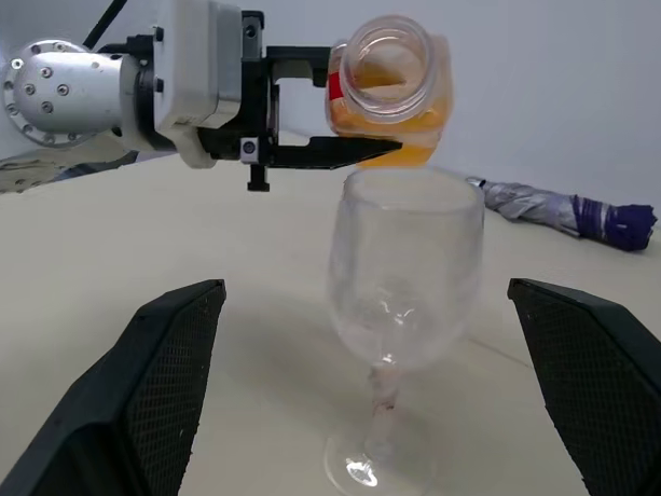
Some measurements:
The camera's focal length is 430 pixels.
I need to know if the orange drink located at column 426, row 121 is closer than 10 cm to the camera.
no
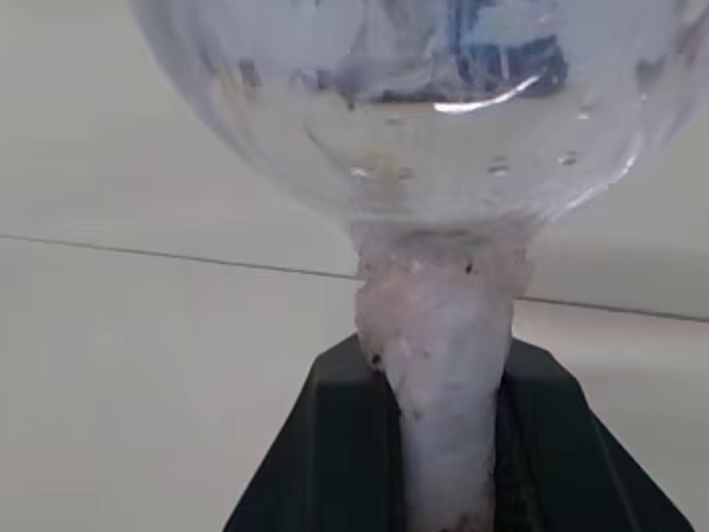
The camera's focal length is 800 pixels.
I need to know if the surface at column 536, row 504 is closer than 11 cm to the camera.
yes
